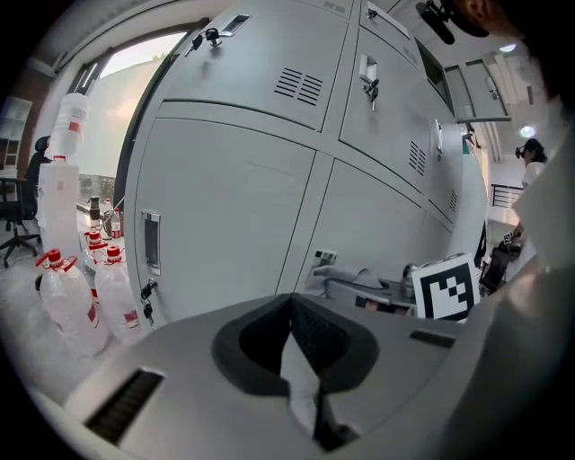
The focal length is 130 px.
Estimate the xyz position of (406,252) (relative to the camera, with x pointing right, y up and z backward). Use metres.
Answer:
(0.285, -0.057, -0.264)

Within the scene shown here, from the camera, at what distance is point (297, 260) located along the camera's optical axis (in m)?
0.211

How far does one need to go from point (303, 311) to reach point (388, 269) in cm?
28.1

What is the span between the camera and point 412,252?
0.887 feet

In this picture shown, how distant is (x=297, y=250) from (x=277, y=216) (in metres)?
0.061

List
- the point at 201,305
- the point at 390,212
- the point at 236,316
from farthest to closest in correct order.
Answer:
1. the point at 390,212
2. the point at 201,305
3. the point at 236,316

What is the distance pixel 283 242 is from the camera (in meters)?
0.199

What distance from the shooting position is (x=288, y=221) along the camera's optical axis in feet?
0.636

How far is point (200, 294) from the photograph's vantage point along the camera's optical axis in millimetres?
191

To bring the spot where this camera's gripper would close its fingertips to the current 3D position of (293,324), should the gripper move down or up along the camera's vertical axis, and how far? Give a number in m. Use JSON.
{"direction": "down", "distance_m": 0.024}

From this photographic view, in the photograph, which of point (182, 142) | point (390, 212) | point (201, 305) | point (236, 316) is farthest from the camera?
point (390, 212)

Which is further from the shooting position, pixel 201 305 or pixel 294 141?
pixel 201 305

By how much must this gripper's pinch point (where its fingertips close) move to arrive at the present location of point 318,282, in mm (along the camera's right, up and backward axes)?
(40, -32, -96)

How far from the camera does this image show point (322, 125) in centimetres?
17.1

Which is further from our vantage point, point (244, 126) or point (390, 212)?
point (390, 212)

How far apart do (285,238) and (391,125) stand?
0.990ft

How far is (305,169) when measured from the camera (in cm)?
18.2

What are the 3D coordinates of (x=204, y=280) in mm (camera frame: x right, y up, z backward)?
(-133, -81, -187)

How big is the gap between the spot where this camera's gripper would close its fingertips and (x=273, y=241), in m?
0.098

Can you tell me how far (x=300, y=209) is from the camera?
0.194m

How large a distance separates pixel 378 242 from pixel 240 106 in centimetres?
32.6

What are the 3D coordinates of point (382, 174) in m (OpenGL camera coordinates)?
(0.170, 0.099, -0.207)

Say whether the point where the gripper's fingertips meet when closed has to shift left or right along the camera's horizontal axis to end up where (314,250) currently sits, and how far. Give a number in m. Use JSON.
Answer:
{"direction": "right", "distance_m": 0.034}

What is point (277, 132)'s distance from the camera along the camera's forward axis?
0.534ft

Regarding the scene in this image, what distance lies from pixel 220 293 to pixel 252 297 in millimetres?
54

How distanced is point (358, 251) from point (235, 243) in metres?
0.208
